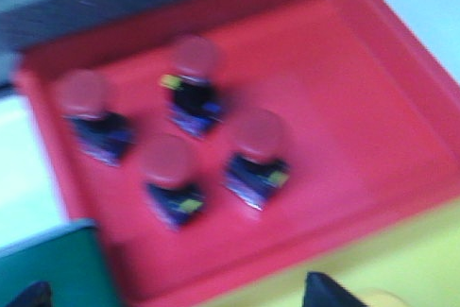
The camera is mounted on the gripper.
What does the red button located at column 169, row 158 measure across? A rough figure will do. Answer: 3cm.
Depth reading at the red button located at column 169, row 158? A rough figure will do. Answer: 30cm.
